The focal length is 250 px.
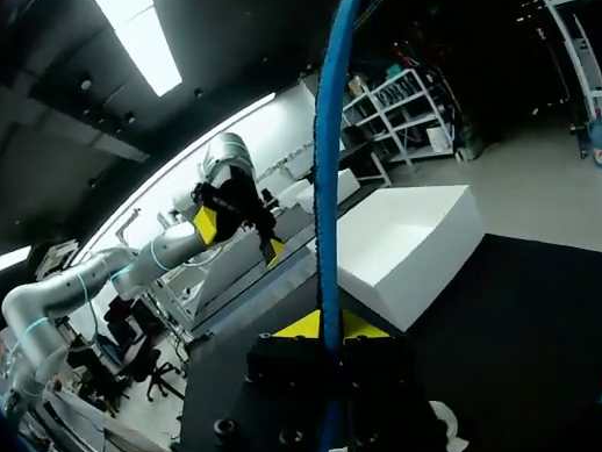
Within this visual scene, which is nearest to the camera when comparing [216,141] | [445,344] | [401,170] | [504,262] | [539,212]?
[445,344]

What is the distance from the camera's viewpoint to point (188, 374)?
74.1 cm

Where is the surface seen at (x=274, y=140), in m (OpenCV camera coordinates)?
(-0.551, -1.705, 4.657)

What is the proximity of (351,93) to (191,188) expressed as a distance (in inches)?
188.79

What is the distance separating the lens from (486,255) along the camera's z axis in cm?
41.1

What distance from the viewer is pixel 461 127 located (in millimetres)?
2471

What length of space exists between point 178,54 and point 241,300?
10.958 feet

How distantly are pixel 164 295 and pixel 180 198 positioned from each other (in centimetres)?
178.4

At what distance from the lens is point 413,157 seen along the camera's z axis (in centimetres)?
358.3

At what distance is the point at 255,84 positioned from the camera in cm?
440.8

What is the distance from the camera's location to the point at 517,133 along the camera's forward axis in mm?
2153

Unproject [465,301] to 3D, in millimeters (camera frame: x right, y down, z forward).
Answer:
(302, 145, 365)

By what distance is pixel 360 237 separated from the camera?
29.82 inches

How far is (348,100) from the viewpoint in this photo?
4.579 m

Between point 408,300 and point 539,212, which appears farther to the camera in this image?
point 539,212

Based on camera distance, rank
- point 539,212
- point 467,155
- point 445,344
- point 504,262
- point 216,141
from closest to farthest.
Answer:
point 445,344 < point 504,262 < point 216,141 < point 539,212 < point 467,155

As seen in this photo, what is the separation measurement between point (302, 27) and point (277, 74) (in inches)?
49.17

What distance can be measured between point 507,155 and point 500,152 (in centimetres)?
17.5

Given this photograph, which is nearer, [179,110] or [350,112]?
[179,110]

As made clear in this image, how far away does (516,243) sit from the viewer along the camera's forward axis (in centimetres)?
36.6

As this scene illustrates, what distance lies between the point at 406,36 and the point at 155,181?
193.65 inches

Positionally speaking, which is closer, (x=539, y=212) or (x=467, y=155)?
(x=539, y=212)

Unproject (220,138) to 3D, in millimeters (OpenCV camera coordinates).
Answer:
(-181, -188, 492)
